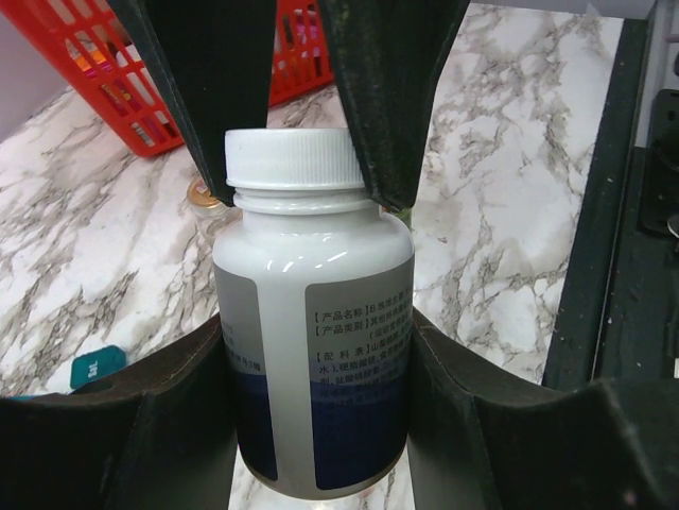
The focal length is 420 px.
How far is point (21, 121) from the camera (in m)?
0.576
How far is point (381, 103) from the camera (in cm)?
7.1
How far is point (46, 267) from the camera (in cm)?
42.9
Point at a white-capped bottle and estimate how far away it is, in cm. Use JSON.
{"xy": [314, 265], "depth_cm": 8.3}
